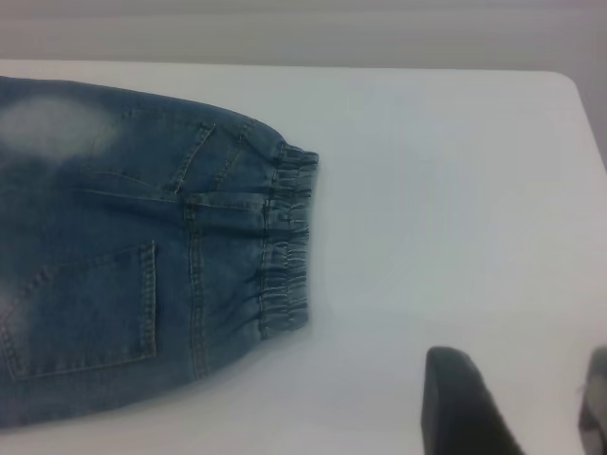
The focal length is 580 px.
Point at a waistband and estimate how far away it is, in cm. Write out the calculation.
Location: (284, 243)
Edges: (264, 241), (306, 243)
Apparent size = √((306 - 264)² + (243 - 241)²) = 42 px
True size ≈ 3.9 cm
Depth = focal length · true size / apparent size = 580 · 3.9 / 42 = 53.9 cm
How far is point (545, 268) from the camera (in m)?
0.51
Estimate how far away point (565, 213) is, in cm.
55.2
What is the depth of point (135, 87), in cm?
70.9
